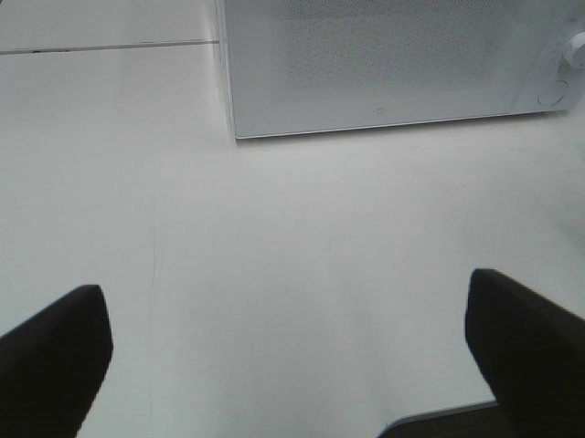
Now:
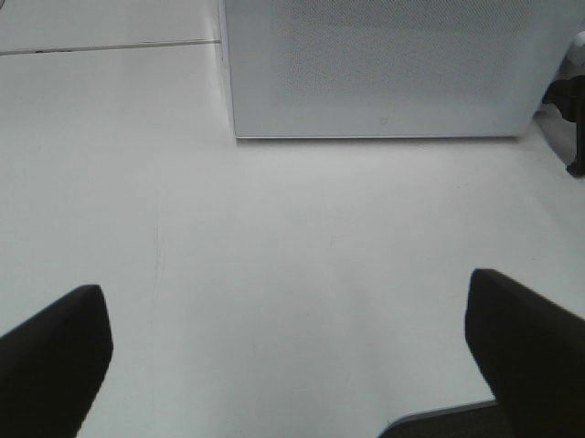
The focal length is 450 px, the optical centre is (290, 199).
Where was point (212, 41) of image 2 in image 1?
[210, 41]
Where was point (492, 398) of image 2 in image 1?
[492, 398]
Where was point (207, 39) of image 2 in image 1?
[206, 39]
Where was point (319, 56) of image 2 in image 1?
[317, 55]
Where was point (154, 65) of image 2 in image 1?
[153, 64]
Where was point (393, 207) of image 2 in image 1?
[392, 207]
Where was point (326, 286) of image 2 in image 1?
[325, 287]
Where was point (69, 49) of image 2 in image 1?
[67, 49]
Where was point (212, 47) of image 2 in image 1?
[210, 48]
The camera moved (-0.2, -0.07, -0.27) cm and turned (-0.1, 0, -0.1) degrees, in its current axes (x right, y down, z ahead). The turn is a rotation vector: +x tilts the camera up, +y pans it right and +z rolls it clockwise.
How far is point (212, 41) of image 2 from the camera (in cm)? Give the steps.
Match in image 1: (210, 41)
Lens distortion: small
With the camera's turn undone = (210, 41) rotated by (0.1, 0, 0.1) degrees = (210, 40)
Disparity in x = 210 − 212 = -2 px, too small to triangulate
Estimated depth ≈ 71.1 cm
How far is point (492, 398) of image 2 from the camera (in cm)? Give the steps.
Match in image 1: (492, 398)
Lens distortion: small
With the camera's turn undone = (492, 398) rotated by (0.1, 0, 0.1) degrees = (491, 397)
Disparity in x = 491 − 492 = -1 px, too small to triangulate
Estimated depth ≈ 36.5 cm
